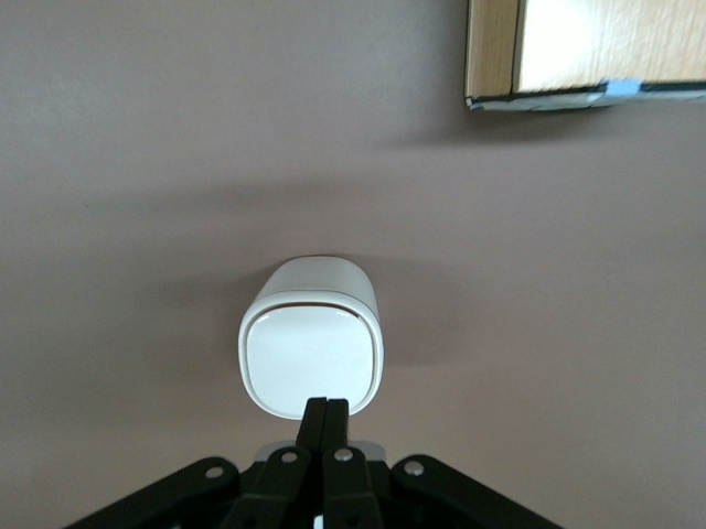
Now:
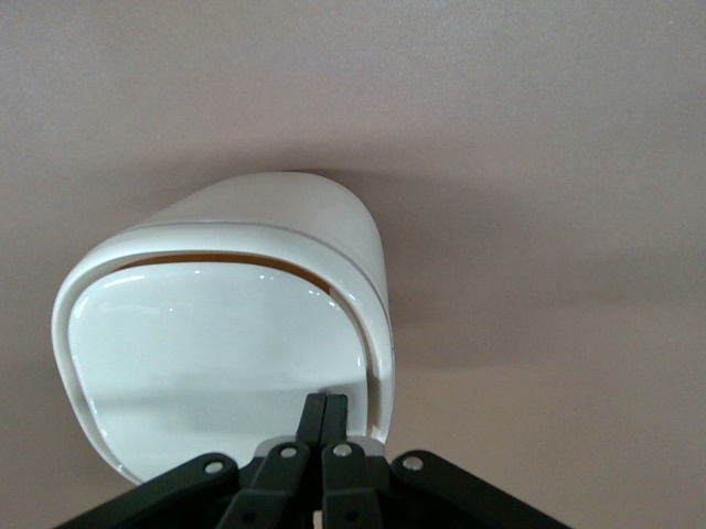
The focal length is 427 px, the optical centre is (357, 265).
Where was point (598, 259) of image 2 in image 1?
[490, 302]
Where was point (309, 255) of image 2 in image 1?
[349, 307]
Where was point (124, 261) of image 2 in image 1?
[274, 310]
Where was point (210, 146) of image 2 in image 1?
[280, 243]
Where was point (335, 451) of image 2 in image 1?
on the gripper
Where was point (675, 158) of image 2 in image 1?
[523, 251]
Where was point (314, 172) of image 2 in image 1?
[336, 257]
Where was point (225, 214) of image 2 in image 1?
[311, 289]
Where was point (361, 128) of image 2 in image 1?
[361, 235]
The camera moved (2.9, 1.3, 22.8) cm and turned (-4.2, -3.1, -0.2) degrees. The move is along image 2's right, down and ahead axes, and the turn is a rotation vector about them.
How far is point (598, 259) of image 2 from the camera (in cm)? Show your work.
In image 1: (490, 302)
Lens distortion: small
With the camera's turn undone = (490, 302) rotated by (4.2, 3.1, 0.2) degrees = (515, 272)
Parallax in x = 515 - 598 = -83 px
Pixels from centre = 515 - 357 = 158 px
Depth = (focal length * move right - pixels from centre * move ahead) / parallax = (427 * 2.9 - 158 * 22.8) / (-83) = (1238.3 - 3602.4) / (-83) = -2364.1 / (-83) = 28.5 cm
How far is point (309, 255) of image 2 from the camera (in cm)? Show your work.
In image 1: (349, 307)
Lens distortion: small
With the camera's turn undone = (349, 307) rotated by (4.2, 3.1, 0.2) degrees = (372, 276)
Parallax in x = 372 - 309 = 63 px
Pixels from centre = 372 - 357 = 15 px
Depth = (focal length * move right - pixels from centre * move ahead) / parallax = (427 * 2.9 - 15 * 22.8) / 63 = (1238.3 - 342) / 63 = 896.3 / 63 = 14.2 cm
